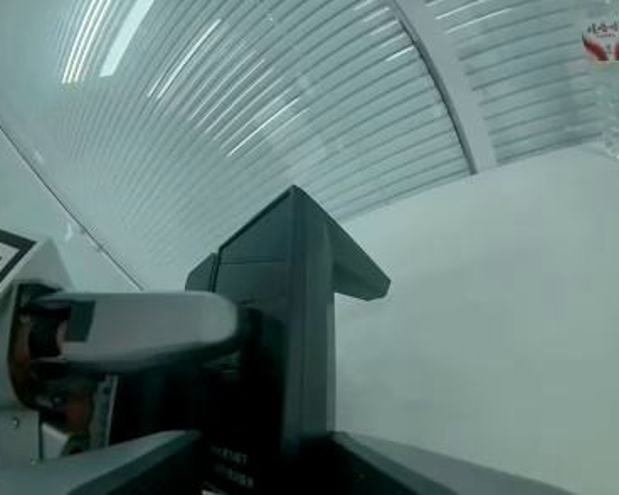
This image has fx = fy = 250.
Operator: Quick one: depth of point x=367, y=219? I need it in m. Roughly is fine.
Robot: 0.43
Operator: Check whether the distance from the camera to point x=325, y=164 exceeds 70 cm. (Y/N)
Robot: N
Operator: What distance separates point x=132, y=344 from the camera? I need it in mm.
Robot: 77
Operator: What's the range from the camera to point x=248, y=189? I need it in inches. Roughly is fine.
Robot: 21
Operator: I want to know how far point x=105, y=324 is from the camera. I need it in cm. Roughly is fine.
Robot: 8
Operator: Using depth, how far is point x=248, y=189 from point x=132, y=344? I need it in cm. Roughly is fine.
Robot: 49
